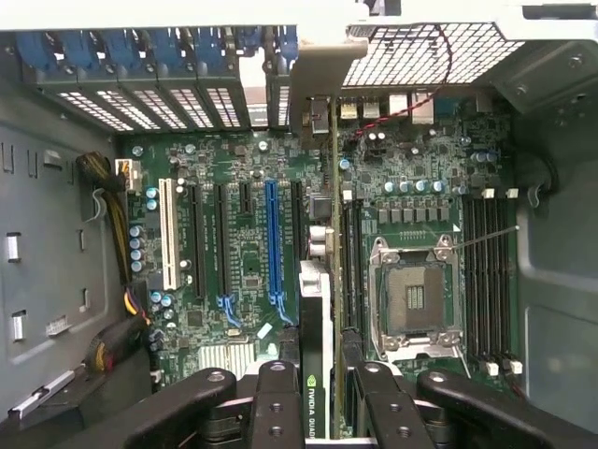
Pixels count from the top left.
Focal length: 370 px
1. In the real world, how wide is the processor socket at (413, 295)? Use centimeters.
Roughly 7.7 cm.
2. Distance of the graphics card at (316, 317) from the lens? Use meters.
Roughly 0.133 m.
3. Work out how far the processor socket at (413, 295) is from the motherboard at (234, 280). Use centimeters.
Roughly 14.9 cm.
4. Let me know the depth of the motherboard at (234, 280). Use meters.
Roughly 0.298 m.
